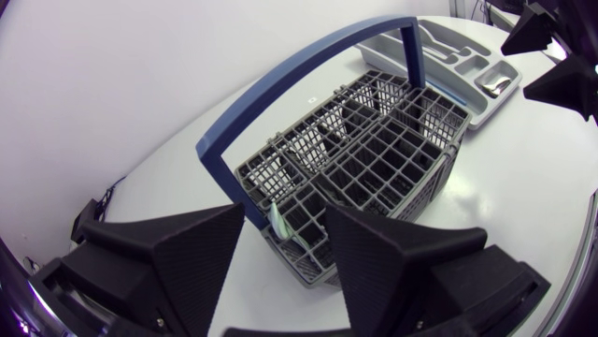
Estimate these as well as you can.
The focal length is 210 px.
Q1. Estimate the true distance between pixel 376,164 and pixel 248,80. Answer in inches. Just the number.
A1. 23.0

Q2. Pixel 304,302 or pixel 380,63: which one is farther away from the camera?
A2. pixel 380,63

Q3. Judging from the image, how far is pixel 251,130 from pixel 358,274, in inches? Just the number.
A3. 17.1

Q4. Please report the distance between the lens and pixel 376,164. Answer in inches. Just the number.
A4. 6.6

